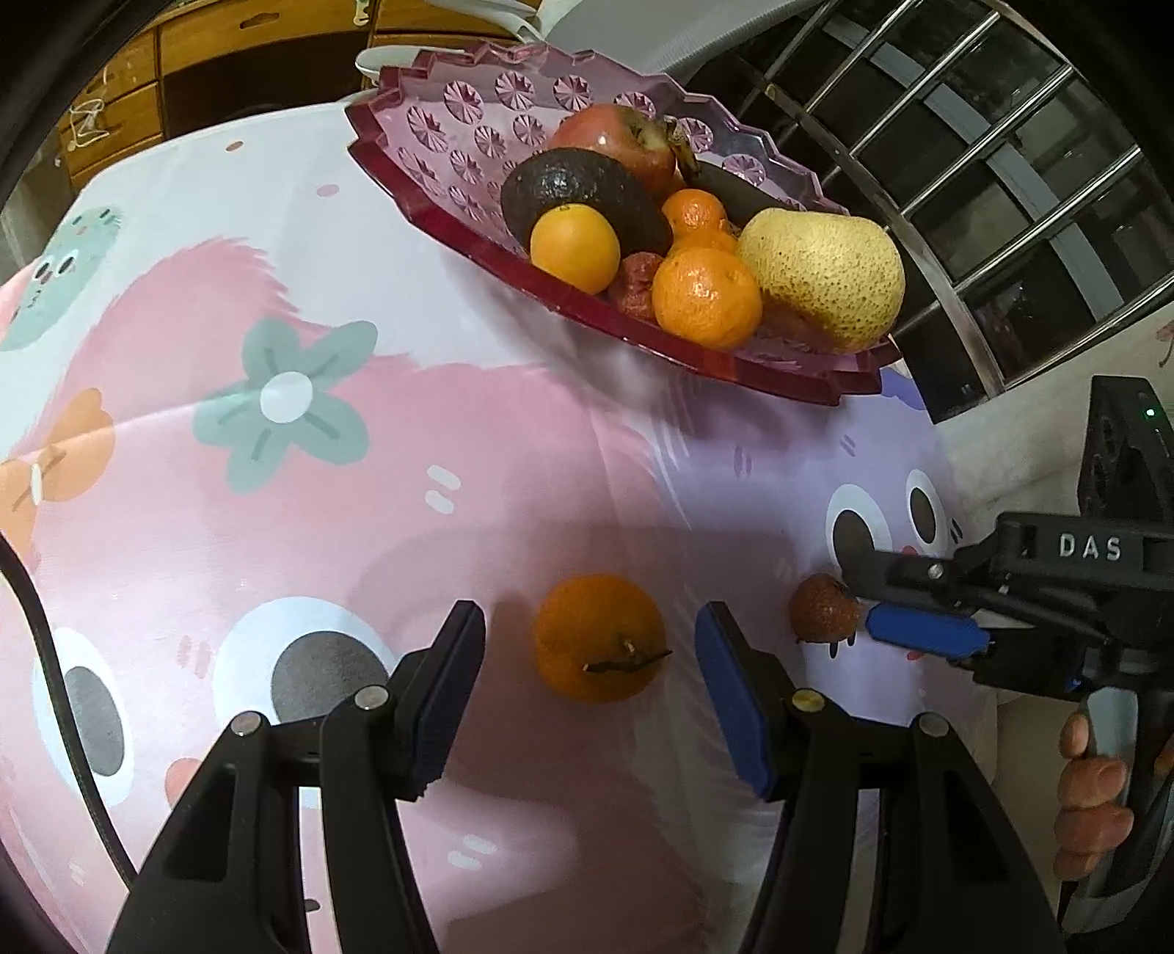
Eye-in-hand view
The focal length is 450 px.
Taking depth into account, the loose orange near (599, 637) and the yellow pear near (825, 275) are 5.4 inches apart.
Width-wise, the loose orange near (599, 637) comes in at 1.5 inches.
